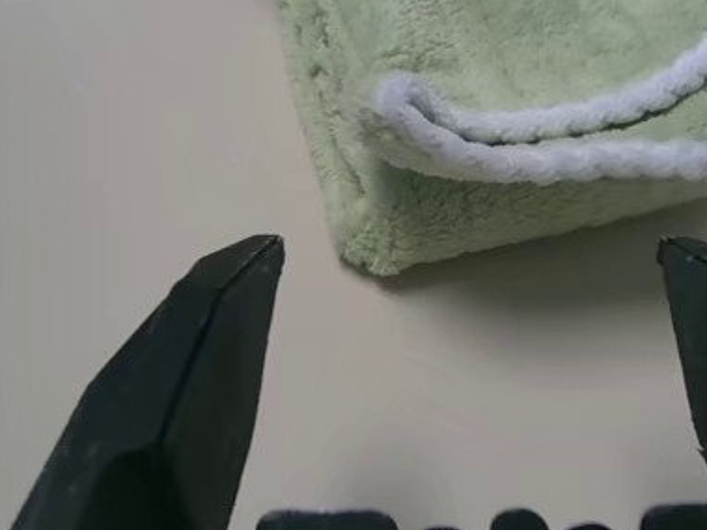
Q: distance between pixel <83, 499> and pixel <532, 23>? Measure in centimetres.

16.5 centimeters.

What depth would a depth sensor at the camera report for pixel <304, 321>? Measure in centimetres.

21.6 centimeters.

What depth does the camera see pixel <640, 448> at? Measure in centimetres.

19.9 centimeters.

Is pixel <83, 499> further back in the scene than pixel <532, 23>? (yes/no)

No.

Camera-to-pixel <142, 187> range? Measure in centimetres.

24.0 centimeters.

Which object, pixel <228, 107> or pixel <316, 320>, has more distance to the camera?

Pixel <228, 107>.

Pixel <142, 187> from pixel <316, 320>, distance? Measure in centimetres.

7.4 centimeters.

